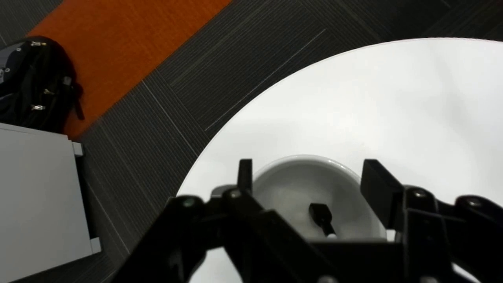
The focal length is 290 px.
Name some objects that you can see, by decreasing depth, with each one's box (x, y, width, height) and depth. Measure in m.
black backpack: [0, 37, 83, 95]; 1.110 m
white cabinet: [0, 123, 101, 160]; 0.891 m
white bowl: [253, 155, 133, 84]; 0.288 m

